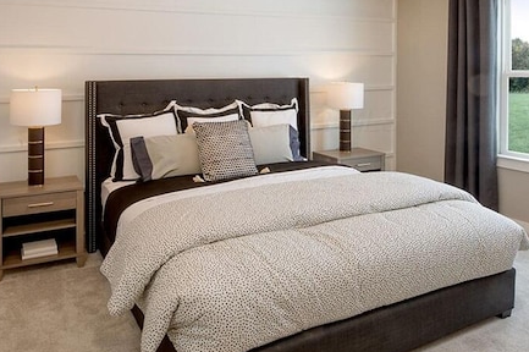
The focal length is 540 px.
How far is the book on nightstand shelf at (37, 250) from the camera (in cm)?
370.7
